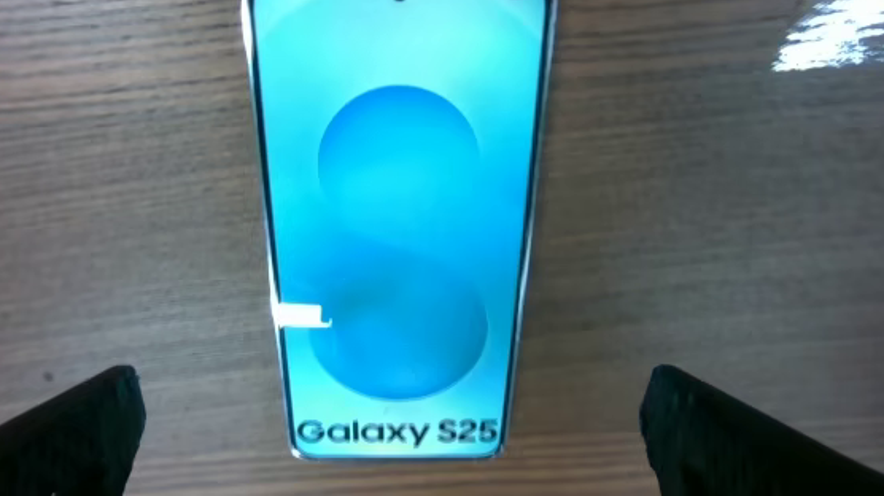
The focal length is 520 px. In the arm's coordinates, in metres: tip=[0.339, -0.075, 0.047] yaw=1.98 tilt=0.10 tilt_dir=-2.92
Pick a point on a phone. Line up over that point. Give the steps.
Phone: at (396, 210)
Going straight down, the gripper lands at: (390, 260)
Error right in the image ≈ 0.002 m
Error up in the image ≈ 0.014 m
Image right, in the arm's axes = (cos(yaw), sin(yaw)) = (cos(1.98), sin(1.98)) = (-0.398, 0.917)
Image up, in the arm's axes = (-sin(yaw), cos(yaw)) = (-0.917, -0.398)
Move = error right × image right + error up × image up = 0.002 × (-0.398, 0.917) + 0.014 × (-0.917, -0.398) = (-0.014, -0.004) m
New position = tip + move = (0.339, -0.075) + (-0.014, -0.004) = (0.325, -0.079) m
Distance to move = √((-0.014)² + (-0.004)²) = 0.015 m
Lined up before the move (within 0.02 m)? 0.015 < 0.02, so yes
